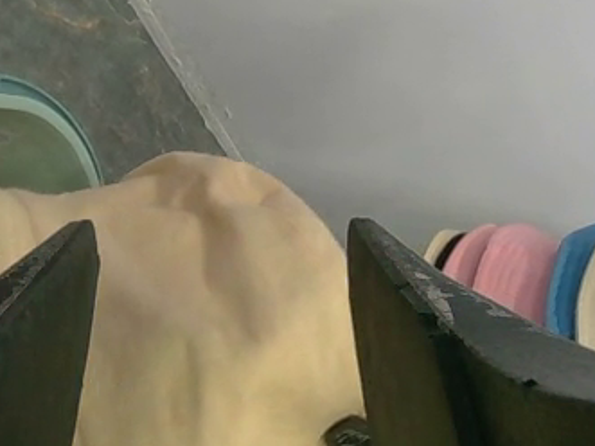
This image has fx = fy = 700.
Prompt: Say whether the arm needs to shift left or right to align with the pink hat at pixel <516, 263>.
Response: Looks like right.

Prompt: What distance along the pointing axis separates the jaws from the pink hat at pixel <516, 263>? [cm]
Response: 13.2 centimeters forward.

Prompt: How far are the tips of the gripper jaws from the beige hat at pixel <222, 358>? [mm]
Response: Looks like 58 millimeters.

